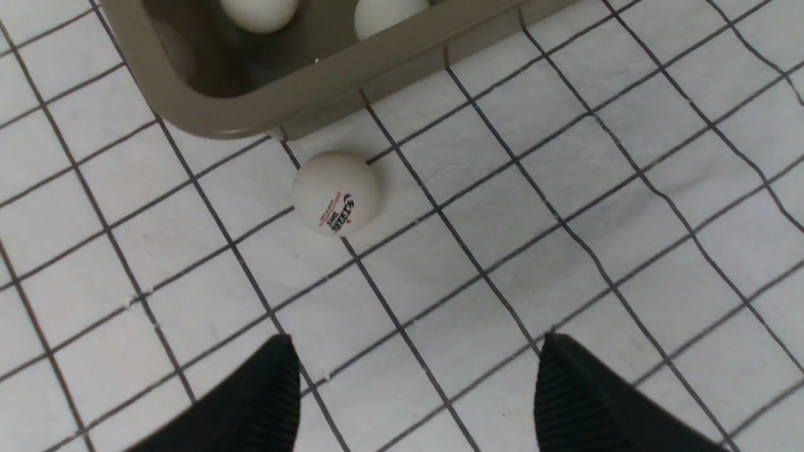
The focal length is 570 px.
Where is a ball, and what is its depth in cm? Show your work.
Pixel: (336, 189)
Edge pixels: (311, 158), (359, 228)
Size in the image = √((359 − 311)² + (228 − 158)²) = 85 px
Physical size ≈ 3.9 cm
Distance from the camera = focal length × physical size / size in the image = 570 × 3.9 / 85 = 26.2 cm
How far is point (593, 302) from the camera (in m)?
0.271
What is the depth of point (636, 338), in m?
0.266
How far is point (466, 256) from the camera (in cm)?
27.6
